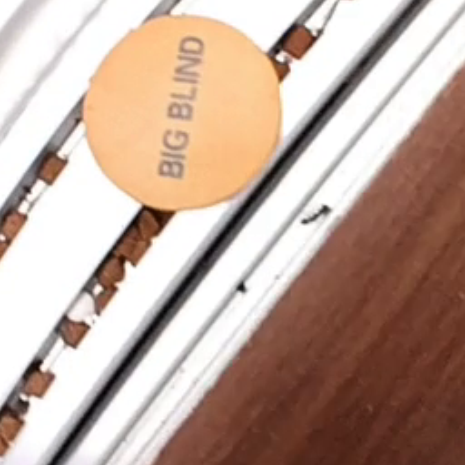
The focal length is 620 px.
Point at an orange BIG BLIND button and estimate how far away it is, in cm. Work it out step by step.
Pixel: (182, 108)
Edges: (125, 191), (243, 34)
Size in pixels = sqrt((243 - 125)**2 + (191 - 34)**2) = 196 px
Real size ~ 4.7 cm
Distance from the camera = focal length * real size / size in pixels = 620 * 4.7 / 196 = 14.9 cm
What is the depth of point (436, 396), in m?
0.158
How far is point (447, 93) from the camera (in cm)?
15.1
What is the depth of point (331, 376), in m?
0.155
